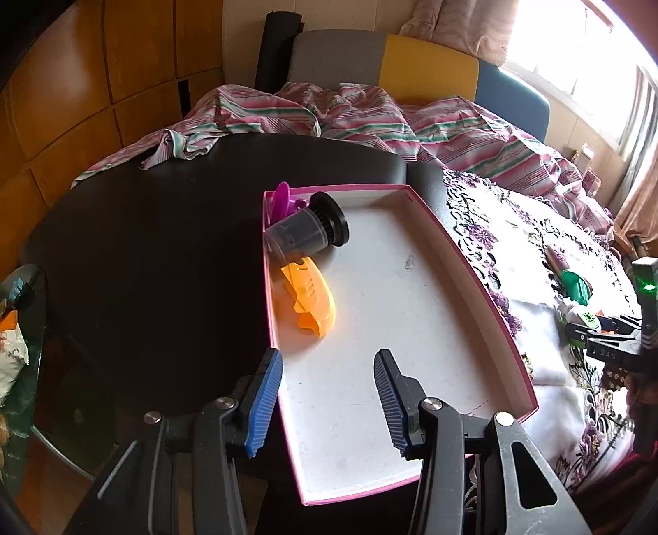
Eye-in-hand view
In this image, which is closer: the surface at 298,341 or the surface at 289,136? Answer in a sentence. Of the two, the surface at 298,341 and the surface at 289,136, the one nearest the camera is the surface at 298,341.
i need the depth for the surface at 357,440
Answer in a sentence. The distance from the camera to the surface at 357,440 is 15.2 cm.
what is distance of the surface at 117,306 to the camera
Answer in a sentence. The depth of the surface at 117,306 is 20.7 cm.
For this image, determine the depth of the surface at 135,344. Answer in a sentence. The range from the camera to the surface at 135,344 is 18.6 cm.
